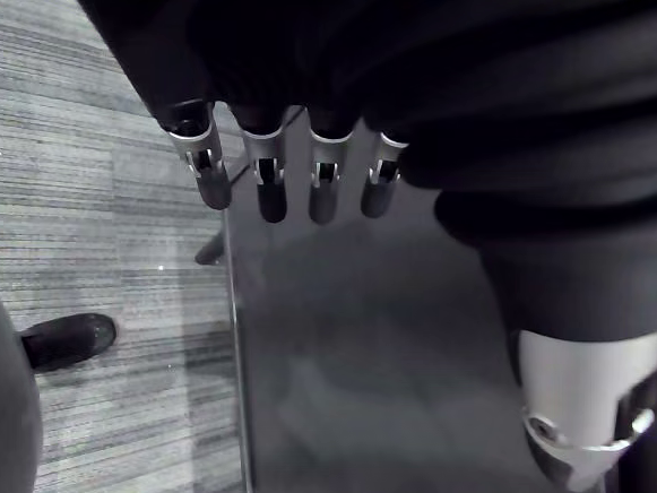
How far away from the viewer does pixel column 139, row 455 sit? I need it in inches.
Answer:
21.3 inches
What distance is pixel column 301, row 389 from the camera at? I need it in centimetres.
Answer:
30.0 centimetres
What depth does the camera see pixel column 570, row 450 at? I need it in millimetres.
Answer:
83 millimetres
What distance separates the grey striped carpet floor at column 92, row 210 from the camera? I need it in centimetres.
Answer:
56.1 centimetres
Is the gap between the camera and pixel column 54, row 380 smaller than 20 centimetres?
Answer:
No
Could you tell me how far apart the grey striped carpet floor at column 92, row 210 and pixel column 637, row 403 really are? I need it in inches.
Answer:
26.3 inches
